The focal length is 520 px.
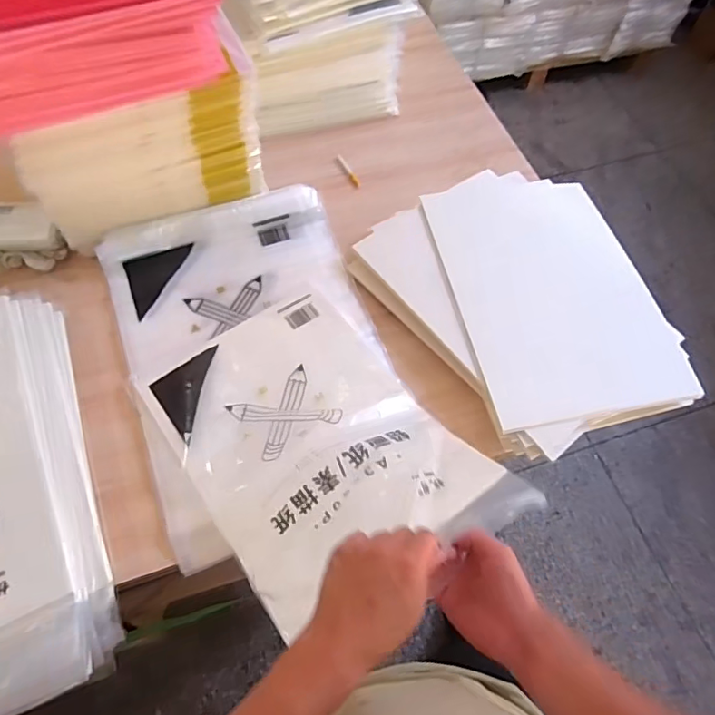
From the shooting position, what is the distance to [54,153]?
626mm

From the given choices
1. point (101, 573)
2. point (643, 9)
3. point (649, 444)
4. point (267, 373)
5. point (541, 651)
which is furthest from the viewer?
point (643, 9)

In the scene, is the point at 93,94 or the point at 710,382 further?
the point at 710,382

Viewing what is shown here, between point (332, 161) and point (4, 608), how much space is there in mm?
785

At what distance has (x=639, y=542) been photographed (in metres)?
1.387

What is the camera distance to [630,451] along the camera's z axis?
4.906 feet

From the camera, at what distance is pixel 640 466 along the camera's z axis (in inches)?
58.00

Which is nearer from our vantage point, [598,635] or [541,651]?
[541,651]

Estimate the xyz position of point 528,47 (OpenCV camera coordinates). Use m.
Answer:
(0.663, -1.200, 2.026)

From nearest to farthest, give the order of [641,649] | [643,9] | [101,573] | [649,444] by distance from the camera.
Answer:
[101,573] < [641,649] < [649,444] < [643,9]

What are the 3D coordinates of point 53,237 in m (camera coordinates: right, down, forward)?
(-0.445, -0.176, 0.767)

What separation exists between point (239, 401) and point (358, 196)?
1.397 feet

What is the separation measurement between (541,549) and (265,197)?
1103 millimetres

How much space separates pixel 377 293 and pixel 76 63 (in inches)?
17.94

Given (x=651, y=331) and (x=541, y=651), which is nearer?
(x=541, y=651)

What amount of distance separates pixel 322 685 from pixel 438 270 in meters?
0.569

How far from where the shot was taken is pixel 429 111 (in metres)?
1.006

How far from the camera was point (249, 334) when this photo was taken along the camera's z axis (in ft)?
2.419

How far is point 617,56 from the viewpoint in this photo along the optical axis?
225.6cm

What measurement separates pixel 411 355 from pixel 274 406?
217mm

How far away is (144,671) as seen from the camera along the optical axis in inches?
46.14

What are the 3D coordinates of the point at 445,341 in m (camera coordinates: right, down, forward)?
(0.122, -0.022, 0.723)

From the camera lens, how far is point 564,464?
1.463m
